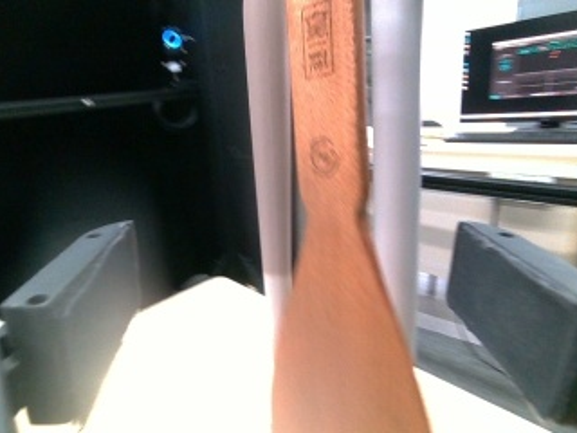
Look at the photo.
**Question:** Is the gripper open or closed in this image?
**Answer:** The gripper is open.

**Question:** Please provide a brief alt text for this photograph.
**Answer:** Wooden utensil between two gripper jaws

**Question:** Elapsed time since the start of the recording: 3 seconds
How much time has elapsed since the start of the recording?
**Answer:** The elapsed time is 3 seconds.

**Question:** Given the lit monitor near 554,60 and the point at 177,345, return the one closer to the camera.
**Answer:** The point at 177,345.

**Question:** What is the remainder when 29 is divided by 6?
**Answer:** The remainder is 5

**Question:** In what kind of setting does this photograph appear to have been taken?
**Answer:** An indoor workspace or laboratory

**Question:** Let me know the depth of the point at 494,91. (Unit: meters) Roughly is fine.
**Answer:** Its depth is about 1.5 m.

**Question:** What is the depth value of the point at 199,276 in meters? Roughly is fine.
**Answer:** The depth is 1.7 m.

